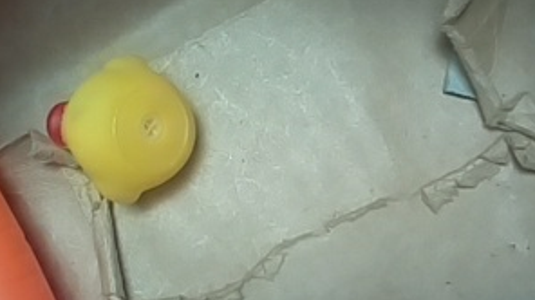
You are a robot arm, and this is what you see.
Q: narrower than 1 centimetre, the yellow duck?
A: No.
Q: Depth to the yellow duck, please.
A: The image puts the yellow duck at a depth of 14.1 centimetres.
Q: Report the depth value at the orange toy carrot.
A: Seen from the camera, the orange toy carrot lies at a depth of 13.8 centimetres.
